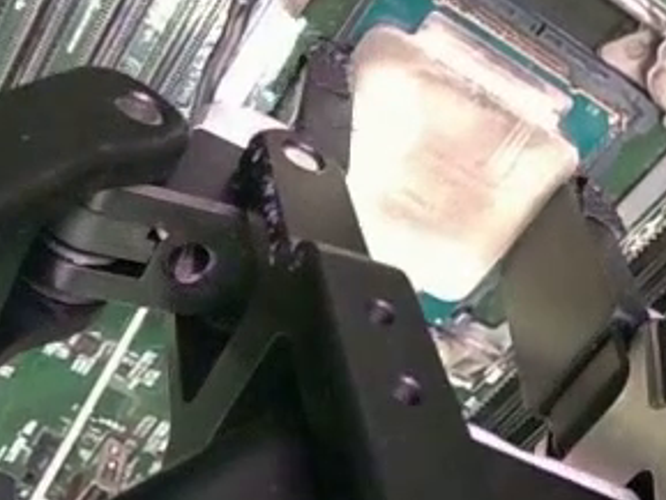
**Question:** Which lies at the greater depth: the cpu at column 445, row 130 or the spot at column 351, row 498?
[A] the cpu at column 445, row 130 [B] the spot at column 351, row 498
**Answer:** A

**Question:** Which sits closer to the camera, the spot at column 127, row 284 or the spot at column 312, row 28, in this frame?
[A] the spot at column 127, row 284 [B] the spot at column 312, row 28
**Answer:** A

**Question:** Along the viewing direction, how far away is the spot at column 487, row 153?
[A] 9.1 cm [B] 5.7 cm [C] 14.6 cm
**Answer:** C

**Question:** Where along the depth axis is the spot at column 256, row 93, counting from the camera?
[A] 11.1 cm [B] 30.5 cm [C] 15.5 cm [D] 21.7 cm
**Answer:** C

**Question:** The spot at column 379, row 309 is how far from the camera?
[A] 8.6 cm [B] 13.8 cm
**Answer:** A

